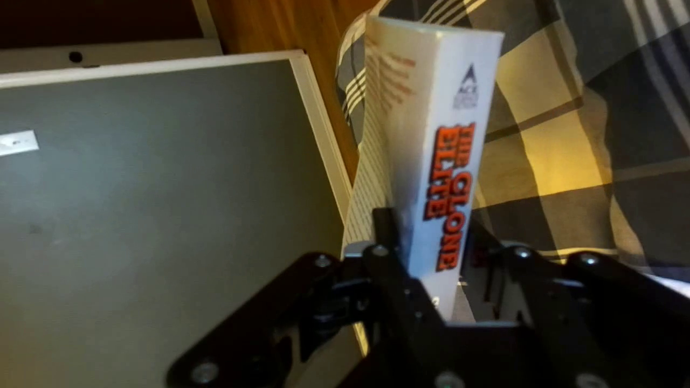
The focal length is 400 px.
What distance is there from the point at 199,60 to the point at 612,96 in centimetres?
186.3

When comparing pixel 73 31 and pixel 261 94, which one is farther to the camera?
pixel 73 31

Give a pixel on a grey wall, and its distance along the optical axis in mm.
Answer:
(162, 178), 1658 mm

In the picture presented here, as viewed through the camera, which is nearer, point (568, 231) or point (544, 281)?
point (544, 281)

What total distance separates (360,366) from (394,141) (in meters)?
0.086

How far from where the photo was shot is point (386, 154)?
0.554ft

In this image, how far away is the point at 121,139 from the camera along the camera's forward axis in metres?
1.608

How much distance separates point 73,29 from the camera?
2652mm

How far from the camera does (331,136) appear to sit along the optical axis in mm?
2071

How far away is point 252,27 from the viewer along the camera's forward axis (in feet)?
8.326

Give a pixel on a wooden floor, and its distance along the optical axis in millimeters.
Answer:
(280, 27), 2215 millimeters

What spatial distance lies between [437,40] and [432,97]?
15mm

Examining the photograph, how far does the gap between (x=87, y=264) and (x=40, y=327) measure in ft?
0.821

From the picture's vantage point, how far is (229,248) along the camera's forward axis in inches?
68.48

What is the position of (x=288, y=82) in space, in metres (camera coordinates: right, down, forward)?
(-0.302, -0.579, 2.016)

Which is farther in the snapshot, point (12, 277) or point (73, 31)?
point (73, 31)

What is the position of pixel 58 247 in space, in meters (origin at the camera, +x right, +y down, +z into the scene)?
(-1.063, 0.189, 1.454)

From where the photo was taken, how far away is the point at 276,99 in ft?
6.466

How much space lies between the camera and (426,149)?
0.398 feet
